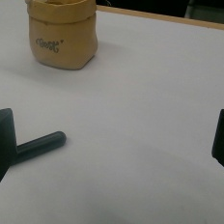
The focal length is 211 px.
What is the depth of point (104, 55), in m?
0.285
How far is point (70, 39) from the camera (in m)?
0.229
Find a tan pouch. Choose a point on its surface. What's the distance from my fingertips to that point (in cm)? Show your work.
Where the fingertips would meet: at (112, 120), depth ≈ 11.2 cm
Tan pouch: at (63, 33), depth ≈ 22.3 cm
Ahead = object depth − fingertip depth = 22.3 − 11.2 = 11.1 cm
Right of the fingertips ≈ -4.3 cm
Down from the fingertips ≈ -8.6 cm
Total distance = √(ahead² + right² + down²) = √(11.1² + (-4.3)² + (-8.6)²) = 14.7 cm
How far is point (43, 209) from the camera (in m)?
0.133
